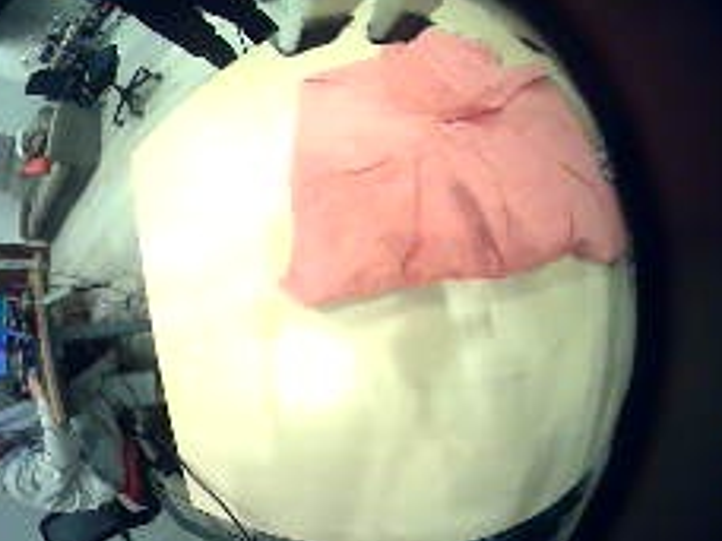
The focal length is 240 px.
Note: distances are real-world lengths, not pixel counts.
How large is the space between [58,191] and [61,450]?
302.1cm

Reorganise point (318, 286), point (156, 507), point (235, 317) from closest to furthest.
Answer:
1. point (318, 286)
2. point (235, 317)
3. point (156, 507)

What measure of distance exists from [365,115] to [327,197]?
3.86 inches

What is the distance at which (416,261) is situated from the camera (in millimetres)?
221

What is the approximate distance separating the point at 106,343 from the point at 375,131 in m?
2.10

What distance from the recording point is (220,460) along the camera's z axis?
0.25 m

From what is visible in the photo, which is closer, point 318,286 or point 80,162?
point 318,286

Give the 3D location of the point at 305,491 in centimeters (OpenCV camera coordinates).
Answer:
(-2.9, 28.1, 23.7)

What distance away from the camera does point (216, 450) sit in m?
0.25

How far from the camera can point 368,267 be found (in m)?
0.21

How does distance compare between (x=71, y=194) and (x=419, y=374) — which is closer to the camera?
(x=419, y=374)

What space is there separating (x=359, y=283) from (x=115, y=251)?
2159 mm

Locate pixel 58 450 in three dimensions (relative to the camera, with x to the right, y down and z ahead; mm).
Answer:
(-889, 645, 176)

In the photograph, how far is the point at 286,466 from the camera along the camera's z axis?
0.24m

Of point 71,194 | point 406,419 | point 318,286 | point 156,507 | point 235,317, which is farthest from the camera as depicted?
point 71,194

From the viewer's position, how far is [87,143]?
121.6 centimetres

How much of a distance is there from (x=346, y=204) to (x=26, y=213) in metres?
4.81

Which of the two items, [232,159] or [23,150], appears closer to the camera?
[232,159]

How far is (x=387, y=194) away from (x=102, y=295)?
2.31 metres

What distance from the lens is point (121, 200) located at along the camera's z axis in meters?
1.25

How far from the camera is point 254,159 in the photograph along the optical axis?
283mm

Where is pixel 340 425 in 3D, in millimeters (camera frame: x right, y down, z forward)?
(-6, 168, 245)

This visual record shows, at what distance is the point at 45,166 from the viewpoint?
2.938 feet
